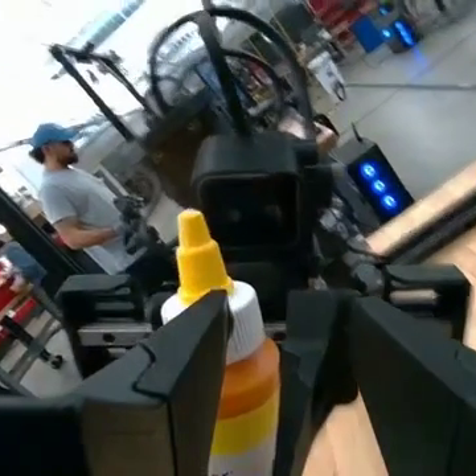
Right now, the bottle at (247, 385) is 2 cm from the gripper tips.
